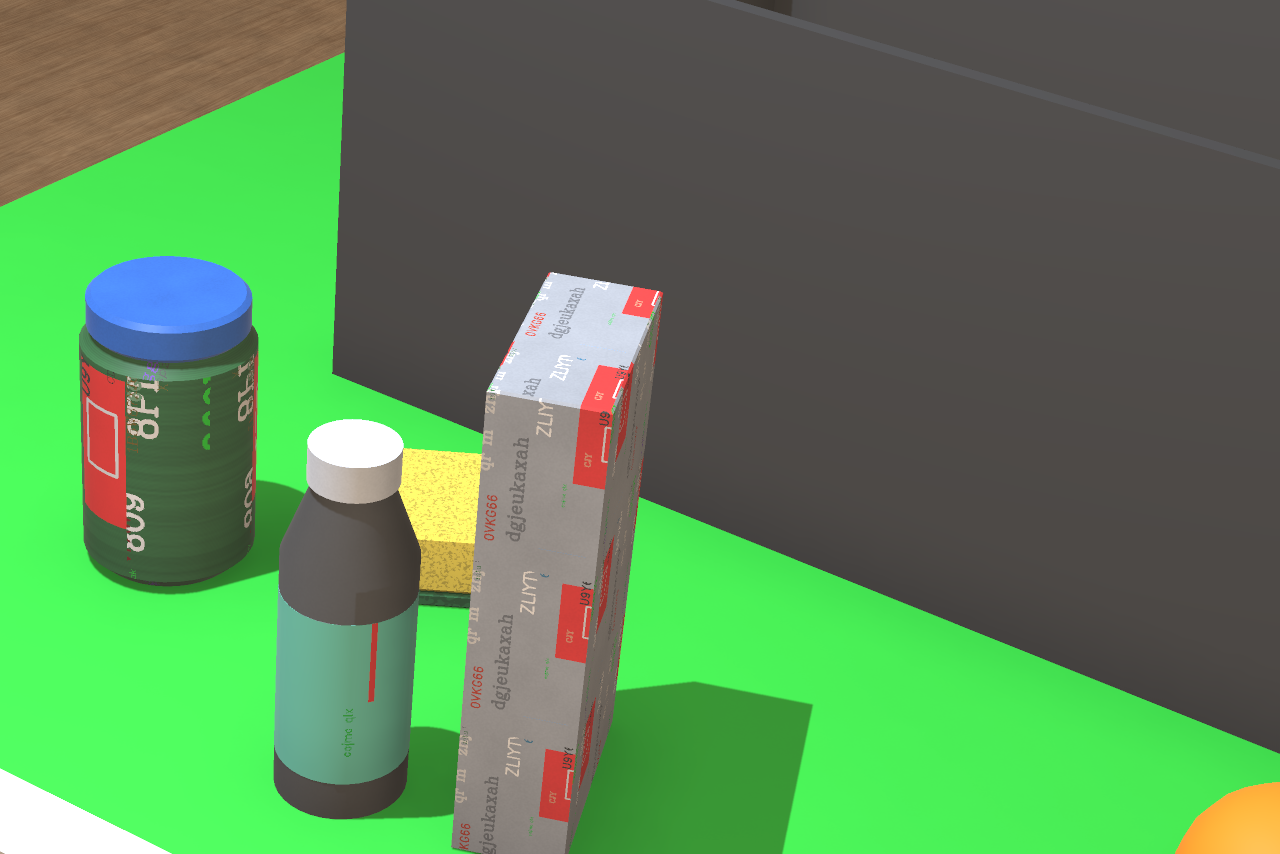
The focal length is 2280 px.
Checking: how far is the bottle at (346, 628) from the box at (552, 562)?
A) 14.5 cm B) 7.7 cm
B) 7.7 cm
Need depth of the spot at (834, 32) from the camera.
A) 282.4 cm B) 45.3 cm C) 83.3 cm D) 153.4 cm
C) 83.3 cm
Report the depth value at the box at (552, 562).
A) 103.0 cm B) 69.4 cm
B) 69.4 cm
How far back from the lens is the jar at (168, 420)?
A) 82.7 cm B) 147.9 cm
A) 82.7 cm
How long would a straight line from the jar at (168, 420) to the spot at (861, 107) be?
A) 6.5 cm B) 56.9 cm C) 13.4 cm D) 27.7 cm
D) 27.7 cm
